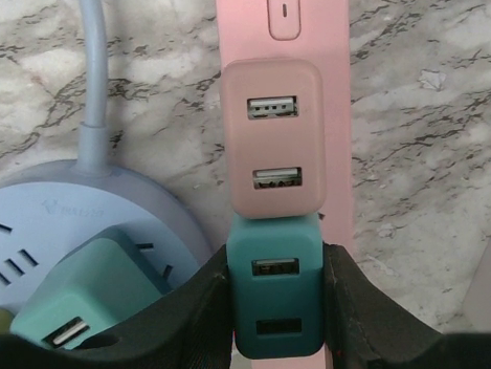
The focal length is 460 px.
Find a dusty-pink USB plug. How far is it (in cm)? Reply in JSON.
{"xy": [273, 139], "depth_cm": 11.4}
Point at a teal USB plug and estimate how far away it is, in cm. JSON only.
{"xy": [275, 303], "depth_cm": 12.3}
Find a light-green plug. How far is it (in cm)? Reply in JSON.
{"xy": [76, 303], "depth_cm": 12.0}
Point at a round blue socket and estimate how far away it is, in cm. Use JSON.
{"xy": [15, 244], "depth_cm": 15.9}
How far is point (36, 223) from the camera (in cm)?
15.7
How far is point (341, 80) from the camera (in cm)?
15.2
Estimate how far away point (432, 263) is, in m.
0.216
